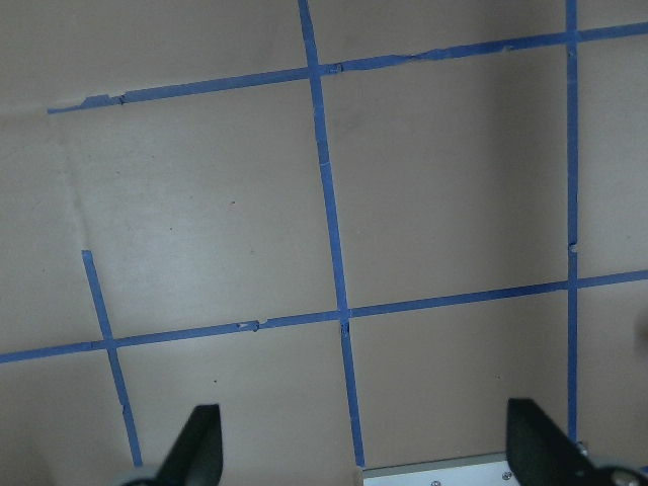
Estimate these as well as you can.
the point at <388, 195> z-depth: 463 millimeters
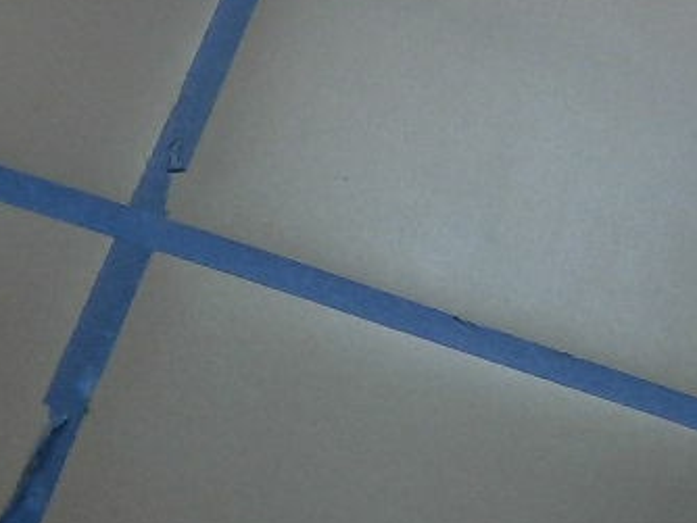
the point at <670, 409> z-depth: 270 millimeters
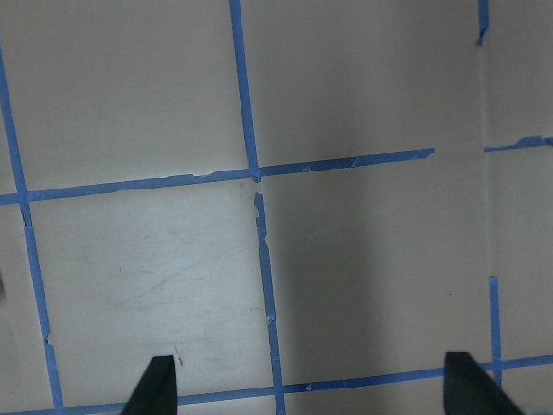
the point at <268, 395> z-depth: 486 millimeters
